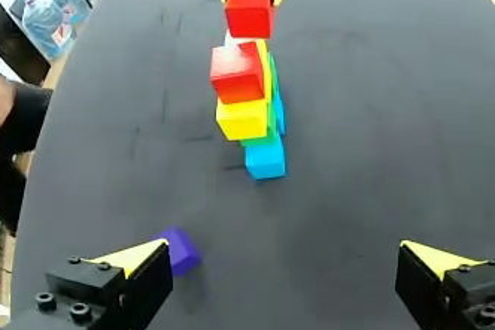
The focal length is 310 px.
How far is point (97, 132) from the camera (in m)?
0.34
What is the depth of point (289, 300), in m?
0.23
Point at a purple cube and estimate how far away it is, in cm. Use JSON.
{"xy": [184, 254], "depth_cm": 23.0}
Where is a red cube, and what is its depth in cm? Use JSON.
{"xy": [249, 11], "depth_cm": 20.3}
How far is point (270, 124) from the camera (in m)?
0.24
